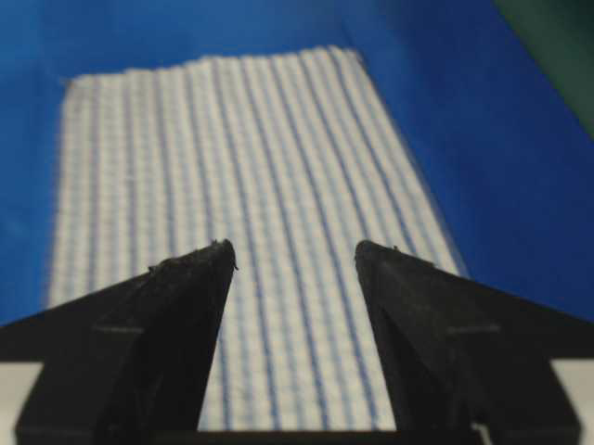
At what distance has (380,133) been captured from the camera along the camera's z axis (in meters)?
0.482

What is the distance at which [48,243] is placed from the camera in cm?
42.2

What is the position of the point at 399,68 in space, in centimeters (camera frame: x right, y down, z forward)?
(9.4, -14.4, 53.1)

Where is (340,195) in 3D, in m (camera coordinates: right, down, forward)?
(0.034, -0.026, 0.444)

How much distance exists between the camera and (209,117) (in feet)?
1.627

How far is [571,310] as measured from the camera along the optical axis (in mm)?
382

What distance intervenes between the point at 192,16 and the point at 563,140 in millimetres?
355

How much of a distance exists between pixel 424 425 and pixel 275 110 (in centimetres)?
41.1

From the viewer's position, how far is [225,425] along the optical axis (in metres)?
0.341

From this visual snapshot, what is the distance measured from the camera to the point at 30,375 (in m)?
0.078

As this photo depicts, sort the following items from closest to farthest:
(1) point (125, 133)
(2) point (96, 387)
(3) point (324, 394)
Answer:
(2) point (96, 387), (3) point (324, 394), (1) point (125, 133)

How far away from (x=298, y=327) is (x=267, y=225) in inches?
3.32

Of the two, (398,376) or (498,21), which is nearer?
(398,376)

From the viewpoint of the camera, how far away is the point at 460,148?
18.56 inches

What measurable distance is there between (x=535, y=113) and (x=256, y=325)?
295mm

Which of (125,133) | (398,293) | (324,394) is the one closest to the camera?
(398,293)

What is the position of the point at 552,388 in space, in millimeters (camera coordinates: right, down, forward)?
(34, 21, 78)

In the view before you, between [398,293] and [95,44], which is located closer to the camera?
[398,293]

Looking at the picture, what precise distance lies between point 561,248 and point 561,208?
0.123 ft

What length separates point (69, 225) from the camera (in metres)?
0.431

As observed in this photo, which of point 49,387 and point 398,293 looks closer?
point 49,387

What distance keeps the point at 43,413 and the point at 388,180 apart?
394 millimetres

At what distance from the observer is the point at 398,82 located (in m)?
0.520
